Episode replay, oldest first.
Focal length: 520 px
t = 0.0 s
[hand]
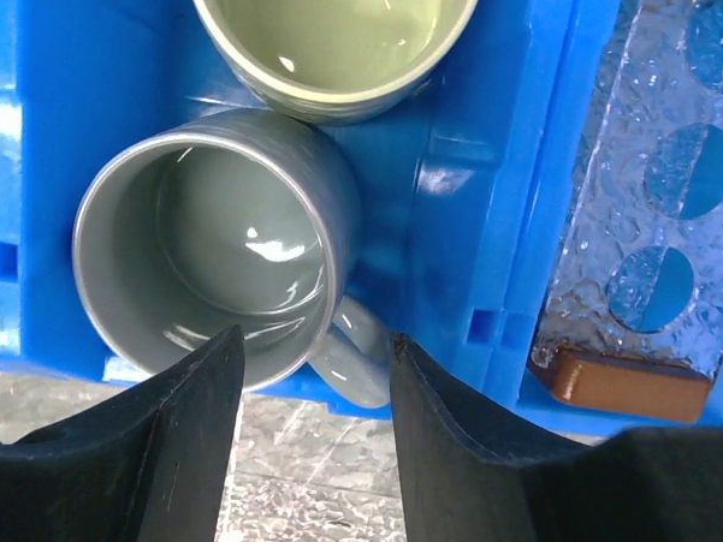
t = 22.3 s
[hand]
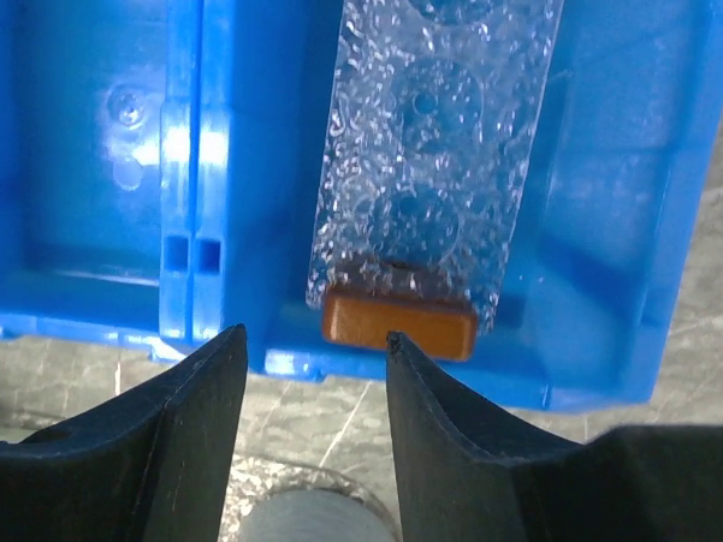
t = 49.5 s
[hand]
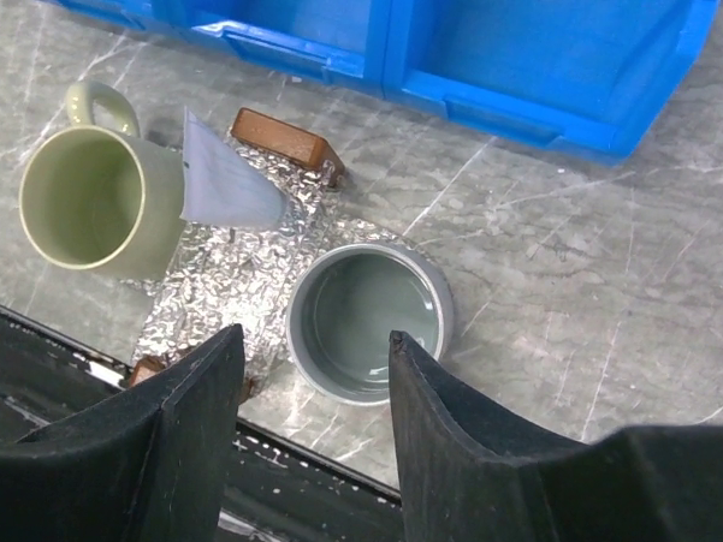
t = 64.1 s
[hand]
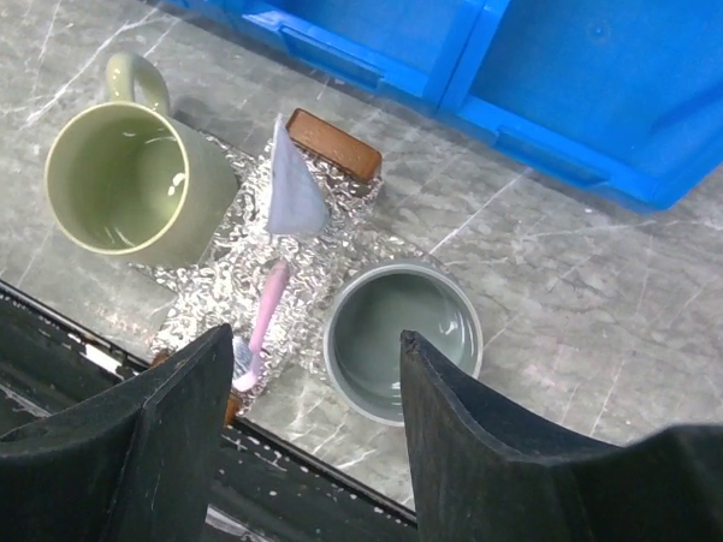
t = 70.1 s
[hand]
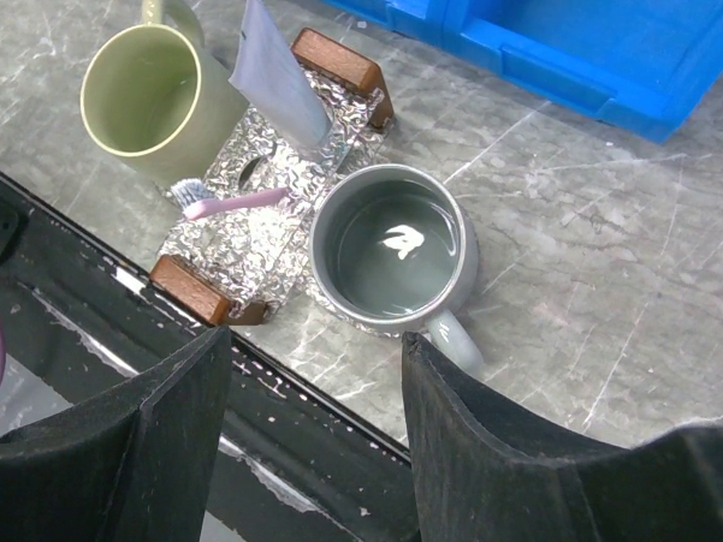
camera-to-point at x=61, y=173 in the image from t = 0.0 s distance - 15.8 centimeters.
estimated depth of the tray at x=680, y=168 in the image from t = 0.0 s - 19.4 centimeters.
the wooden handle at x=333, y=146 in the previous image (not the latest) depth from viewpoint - 30.8 centimeters.
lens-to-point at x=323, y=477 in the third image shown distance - 38.0 centimeters.
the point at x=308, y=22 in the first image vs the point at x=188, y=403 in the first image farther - The point at x=308, y=22 in the first image.
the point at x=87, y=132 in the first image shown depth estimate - 17.0 centimeters.
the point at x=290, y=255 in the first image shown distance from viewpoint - 24.1 centimeters.
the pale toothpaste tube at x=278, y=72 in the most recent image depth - 26.1 centimeters.
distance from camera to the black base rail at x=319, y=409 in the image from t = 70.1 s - 38.1 centimeters.
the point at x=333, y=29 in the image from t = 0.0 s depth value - 23.1 centimeters.
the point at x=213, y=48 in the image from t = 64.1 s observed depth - 39.0 centimeters.
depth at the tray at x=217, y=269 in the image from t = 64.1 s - 31.9 centimeters.
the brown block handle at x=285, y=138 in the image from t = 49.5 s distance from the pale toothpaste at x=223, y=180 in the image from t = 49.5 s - 7.4 centimeters.
